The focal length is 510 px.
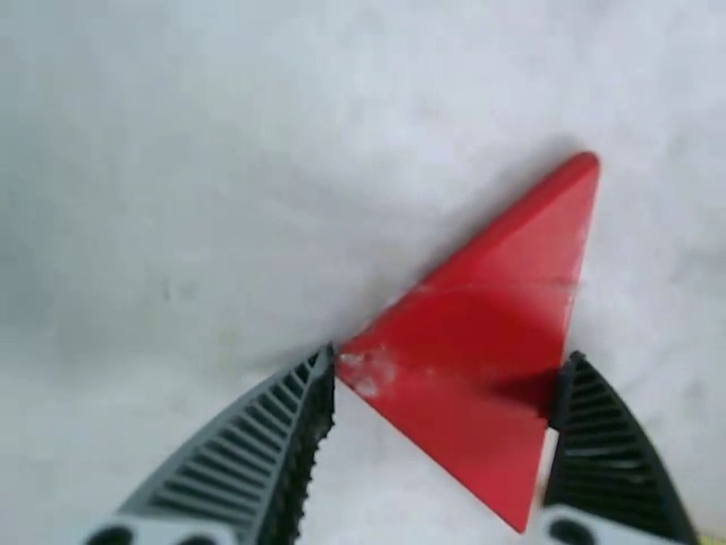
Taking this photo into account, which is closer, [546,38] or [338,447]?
[546,38]

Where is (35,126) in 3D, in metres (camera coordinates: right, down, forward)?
(-0.063, -0.028, 0.099)

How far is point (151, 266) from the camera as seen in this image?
110 millimetres

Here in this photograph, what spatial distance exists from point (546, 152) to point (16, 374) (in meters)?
0.128

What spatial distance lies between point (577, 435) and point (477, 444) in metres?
0.032

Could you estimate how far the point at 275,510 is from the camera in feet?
0.269

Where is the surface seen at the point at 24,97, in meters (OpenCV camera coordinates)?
(-0.064, -0.034, 0.097)

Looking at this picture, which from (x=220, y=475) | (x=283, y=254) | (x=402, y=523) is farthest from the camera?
(x=402, y=523)

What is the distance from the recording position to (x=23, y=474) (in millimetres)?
132

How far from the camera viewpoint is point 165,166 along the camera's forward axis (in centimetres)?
10.2

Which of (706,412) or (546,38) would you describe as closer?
(546,38)

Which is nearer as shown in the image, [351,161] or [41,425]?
[351,161]

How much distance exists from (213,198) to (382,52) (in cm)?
4.4

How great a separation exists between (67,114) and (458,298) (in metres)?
0.085

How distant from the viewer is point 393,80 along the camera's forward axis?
9.6cm

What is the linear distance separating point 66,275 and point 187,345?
1.16 inches

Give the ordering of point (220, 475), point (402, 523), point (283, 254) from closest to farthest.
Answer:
point (220, 475) < point (283, 254) < point (402, 523)

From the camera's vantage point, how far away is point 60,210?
0.346 ft

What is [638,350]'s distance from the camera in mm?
119

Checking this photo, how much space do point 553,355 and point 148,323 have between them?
90mm

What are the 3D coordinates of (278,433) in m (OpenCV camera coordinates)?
(-0.016, 0.029, 0.095)

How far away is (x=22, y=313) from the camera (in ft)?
0.375

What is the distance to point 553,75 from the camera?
9.6 cm
